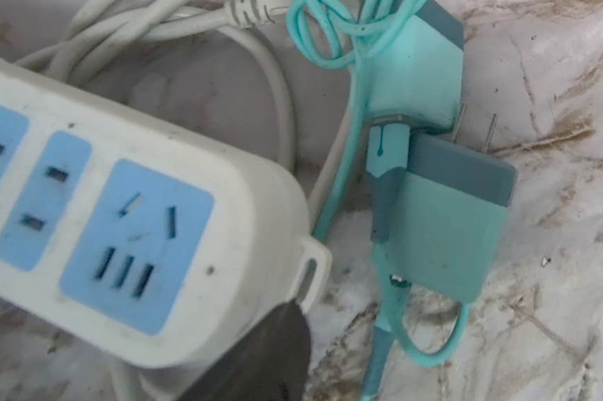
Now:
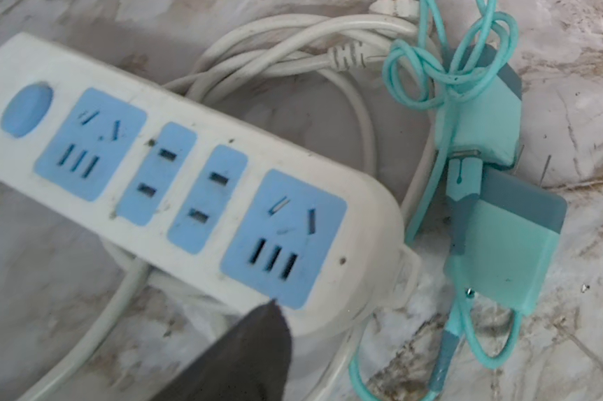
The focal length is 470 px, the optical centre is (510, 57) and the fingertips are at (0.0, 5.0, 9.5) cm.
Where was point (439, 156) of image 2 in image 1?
[353, 124]
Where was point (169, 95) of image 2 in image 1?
[1, 71]
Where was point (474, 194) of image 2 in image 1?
[399, 167]
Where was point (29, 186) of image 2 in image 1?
out of view
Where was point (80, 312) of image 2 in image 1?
out of view
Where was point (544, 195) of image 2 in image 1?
[487, 162]
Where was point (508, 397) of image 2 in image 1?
[459, 391]
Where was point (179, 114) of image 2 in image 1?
[7, 95]
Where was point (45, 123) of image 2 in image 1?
out of view
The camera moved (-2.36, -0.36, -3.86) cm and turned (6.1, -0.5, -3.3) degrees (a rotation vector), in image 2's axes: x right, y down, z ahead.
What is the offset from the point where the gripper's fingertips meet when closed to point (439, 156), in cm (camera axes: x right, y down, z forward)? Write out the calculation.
In image 1: (353, 124)
Lens distortion: small
With the camera's turn undone = (353, 124) rotated by (-6.1, 0.5, 3.3) degrees = (349, 166)
Shift in x = 349 - 439 = -90 px
Pixels from centre = 349 - 510 = -161 px
Depth = (focal length · move right - pixels from centre · move ahead) / shift = (470 · (-2.36) - (-161) · (-3.86)) / (-90) = (-1109.2 - 621.46) / (-90) = -1730.66 / (-90) = 19.2 cm
Right of the camera ≈ -2.9 cm
Down from the camera ≈ 3.8 cm
From the fingertips = (right, down, depth) - fingertips = (-2.9, 3.8, 19.2) - (0.0, 5.0, 9.5) = (-2.9, -1.2, 9.7) cm
Between the fingers? no
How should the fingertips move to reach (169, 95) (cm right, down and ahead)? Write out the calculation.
In image 1: (1, 71)
Lens distortion: small
With the camera's turn undone = (1, 71) rotated by (-6.1, 0.5, 3.3) degrees = (6, 92)
Shift in x = 6 - 169 = -163 px
Pixels from centre = 6 - 510 = -504 px
Depth = (focal length · move right - pixels from centre · move ahead) / shift = (470 · (-2.36) - (-504) · (-3.86)) / (-163) = (-1109.2 - 1945.44) / (-163) = -3054.64 / (-163) = 18.7 cm
Right of the camera = (x - centre x) · depth / focal length = (169 - 510) · 18.7 / 470 = -13.6 cm
Down from the camera = (y - centre y) · depth / focal length = (95 - 57) · 18.7 / 470 = 1.5 cm
From the fingertips = (right, down, depth) - fingertips = (-13.6, 1.5, 18.7) - (0.0, 5.0, 9.5) = (-13.6, -3.5, 9.2) cm
Between the fingers? no
